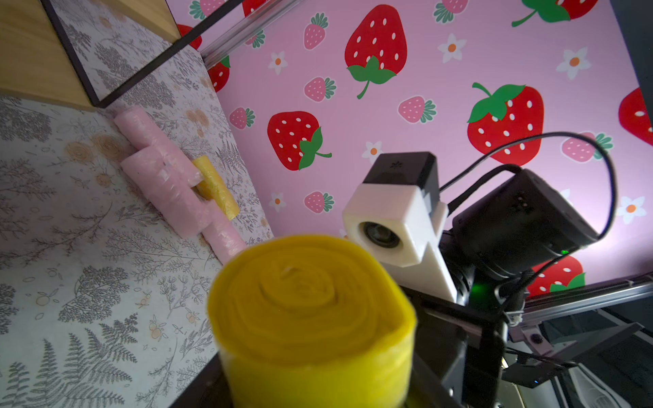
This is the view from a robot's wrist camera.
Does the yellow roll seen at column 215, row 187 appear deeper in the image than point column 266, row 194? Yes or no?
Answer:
No.
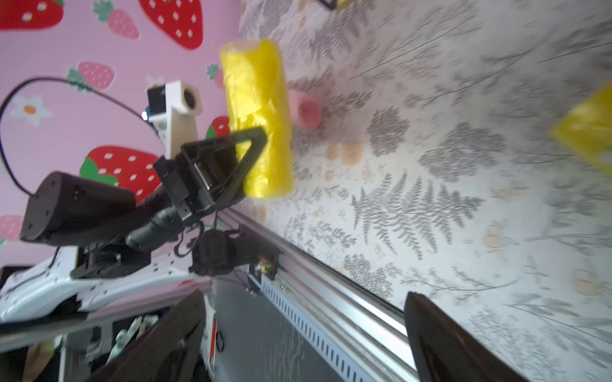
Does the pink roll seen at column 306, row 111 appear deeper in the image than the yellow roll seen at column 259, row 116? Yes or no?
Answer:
Yes.
